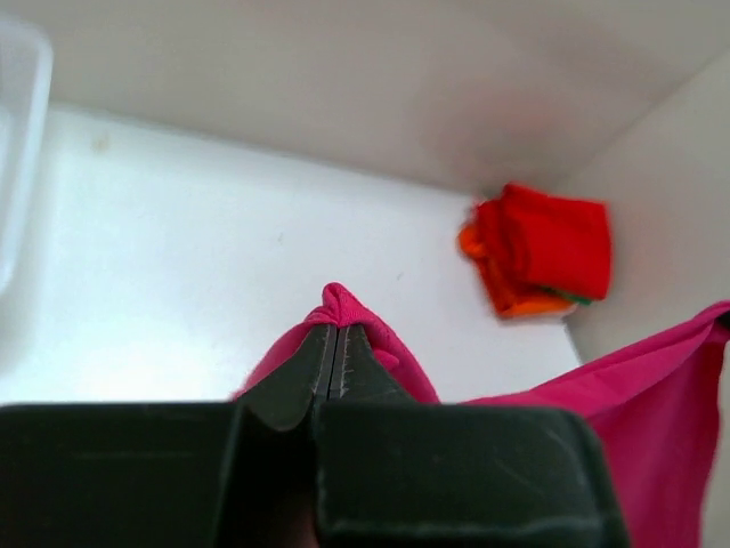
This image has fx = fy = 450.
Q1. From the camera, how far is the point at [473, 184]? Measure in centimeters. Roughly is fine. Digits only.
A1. 93

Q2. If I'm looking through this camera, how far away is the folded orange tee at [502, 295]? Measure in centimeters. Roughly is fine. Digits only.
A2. 80

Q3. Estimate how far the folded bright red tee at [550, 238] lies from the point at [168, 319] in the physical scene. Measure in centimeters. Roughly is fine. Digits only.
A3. 64

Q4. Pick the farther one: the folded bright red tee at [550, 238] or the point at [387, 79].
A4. folded bright red tee at [550, 238]

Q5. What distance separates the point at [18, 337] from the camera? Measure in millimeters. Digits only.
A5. 439

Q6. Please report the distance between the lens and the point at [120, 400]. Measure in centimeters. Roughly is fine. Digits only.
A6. 46

